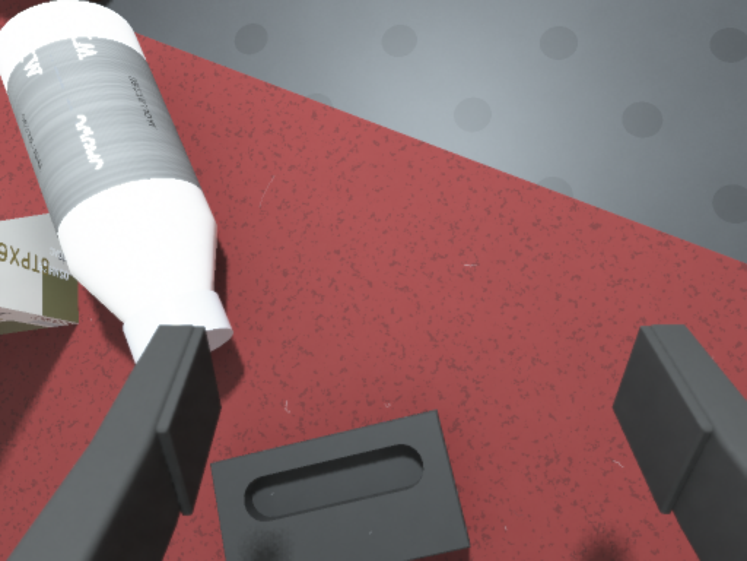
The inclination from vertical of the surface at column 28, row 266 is 0 degrees.
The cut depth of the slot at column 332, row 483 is 8 millimetres.
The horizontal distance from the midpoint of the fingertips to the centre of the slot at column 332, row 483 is 43 millimetres.
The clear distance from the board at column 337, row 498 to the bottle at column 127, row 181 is 33 millimetres.
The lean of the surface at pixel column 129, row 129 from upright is 50 degrees.
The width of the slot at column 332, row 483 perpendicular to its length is 13 millimetres.
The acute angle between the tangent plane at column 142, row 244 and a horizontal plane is 30 degrees.
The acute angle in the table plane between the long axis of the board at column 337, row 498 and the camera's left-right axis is 13 degrees.
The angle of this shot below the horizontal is 77 degrees.
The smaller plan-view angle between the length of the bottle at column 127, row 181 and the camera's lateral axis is 64 degrees.
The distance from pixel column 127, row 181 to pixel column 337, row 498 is 116 millimetres.
